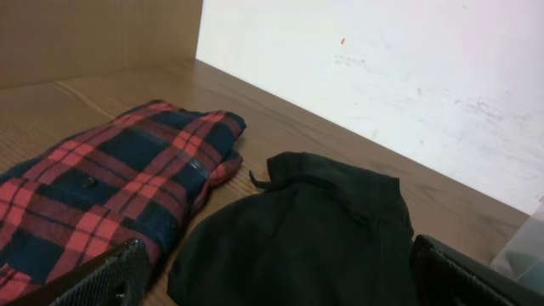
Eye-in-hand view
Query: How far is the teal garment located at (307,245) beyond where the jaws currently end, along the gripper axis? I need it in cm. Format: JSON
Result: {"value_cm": 11.8}
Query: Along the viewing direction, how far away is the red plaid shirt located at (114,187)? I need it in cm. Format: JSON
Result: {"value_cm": 23.9}
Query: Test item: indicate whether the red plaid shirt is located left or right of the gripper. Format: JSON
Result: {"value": "left"}
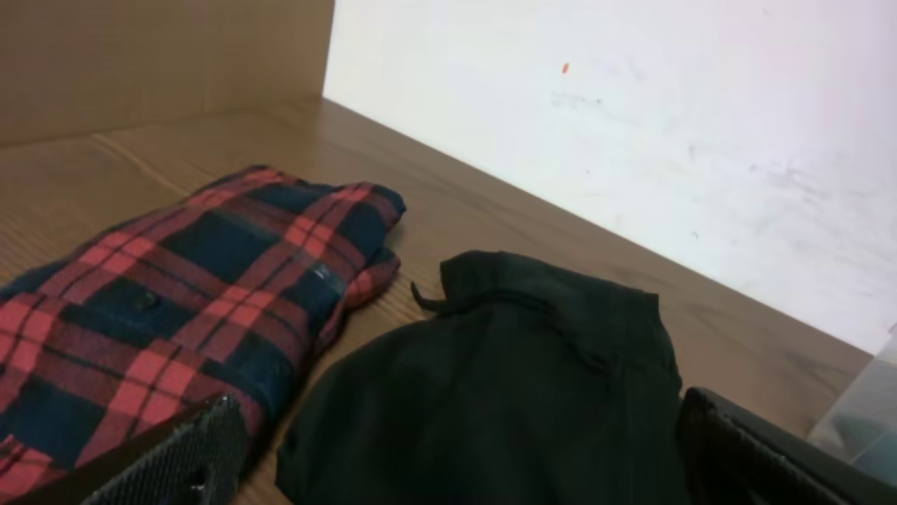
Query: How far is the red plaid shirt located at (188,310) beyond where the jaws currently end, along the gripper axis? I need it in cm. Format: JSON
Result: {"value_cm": 12.9}
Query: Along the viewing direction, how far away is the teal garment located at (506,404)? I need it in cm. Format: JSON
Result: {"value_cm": 25.1}
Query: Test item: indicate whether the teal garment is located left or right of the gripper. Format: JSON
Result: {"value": "right"}
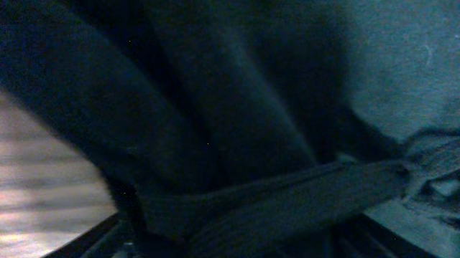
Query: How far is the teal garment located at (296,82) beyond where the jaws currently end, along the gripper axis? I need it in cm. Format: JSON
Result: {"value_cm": 1.6}
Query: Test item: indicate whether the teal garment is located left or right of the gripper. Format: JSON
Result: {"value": "right"}
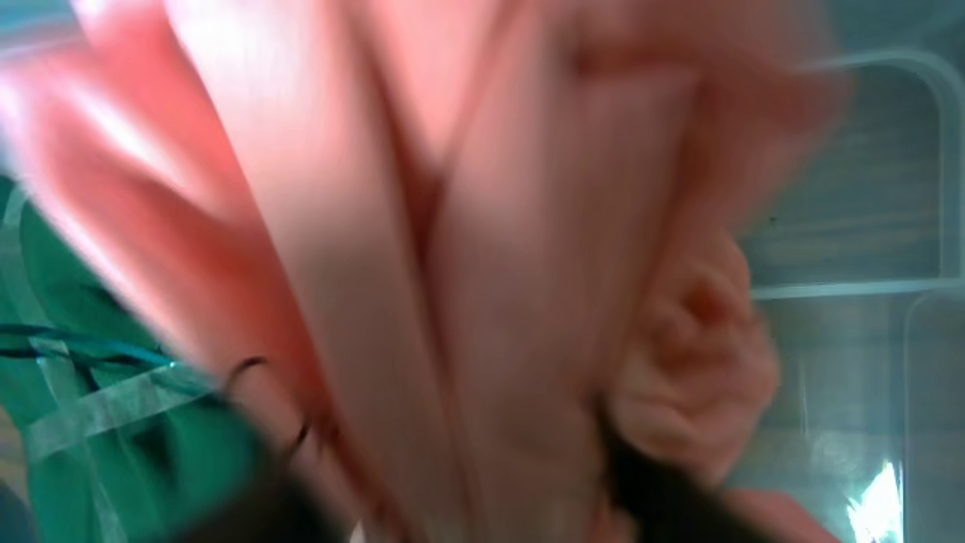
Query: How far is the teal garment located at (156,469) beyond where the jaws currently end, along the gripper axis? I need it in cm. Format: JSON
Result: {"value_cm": 3.4}
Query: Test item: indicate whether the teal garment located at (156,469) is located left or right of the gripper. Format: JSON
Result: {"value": "left"}
